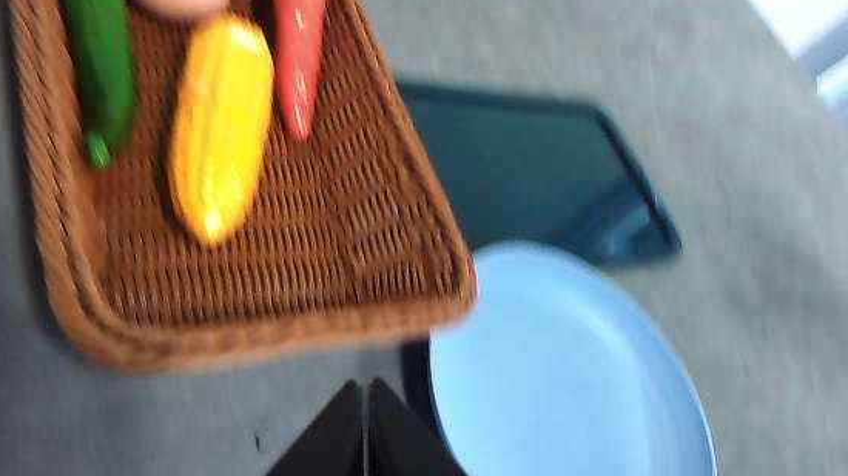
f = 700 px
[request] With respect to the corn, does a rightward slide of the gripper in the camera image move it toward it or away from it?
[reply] away from it
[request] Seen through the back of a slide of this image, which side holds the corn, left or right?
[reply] right
